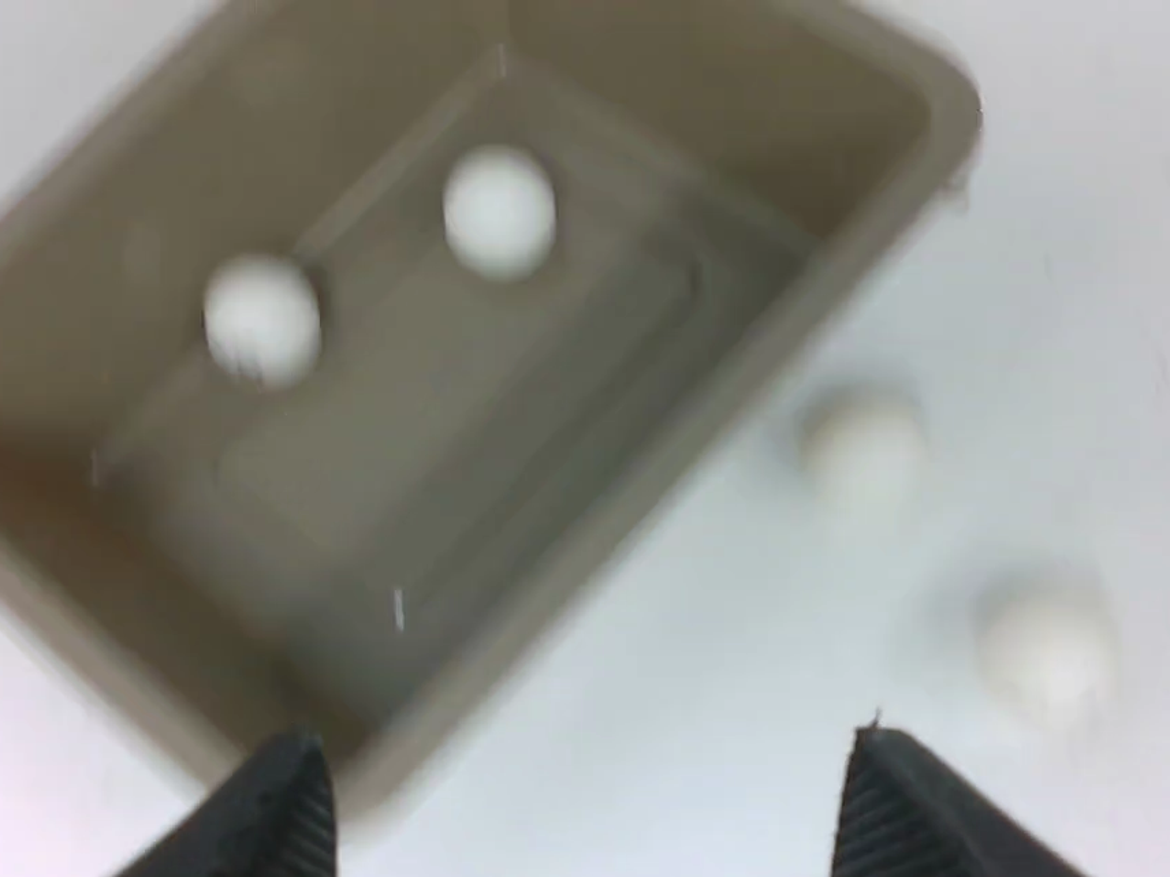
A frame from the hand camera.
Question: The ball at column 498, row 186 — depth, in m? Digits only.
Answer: 0.431

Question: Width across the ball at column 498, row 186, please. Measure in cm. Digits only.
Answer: 3.9

